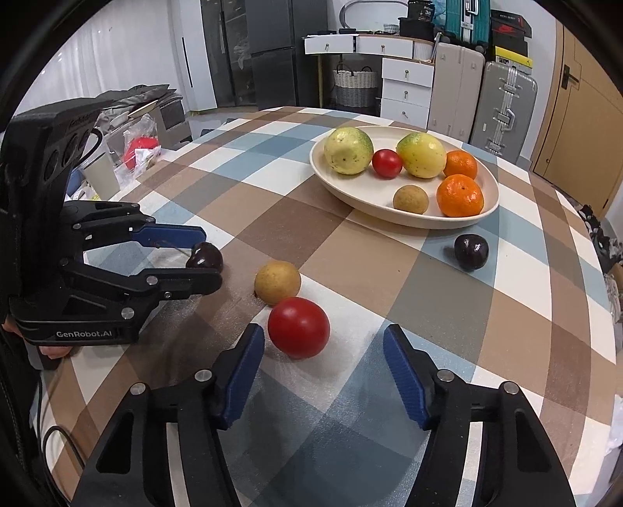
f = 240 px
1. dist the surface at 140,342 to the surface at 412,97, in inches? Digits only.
69.6
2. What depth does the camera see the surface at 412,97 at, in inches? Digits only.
47.6
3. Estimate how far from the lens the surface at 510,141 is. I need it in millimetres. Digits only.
974
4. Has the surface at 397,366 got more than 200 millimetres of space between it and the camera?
No
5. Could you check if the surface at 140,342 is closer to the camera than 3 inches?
No
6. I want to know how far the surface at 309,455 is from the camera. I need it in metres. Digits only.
0.088
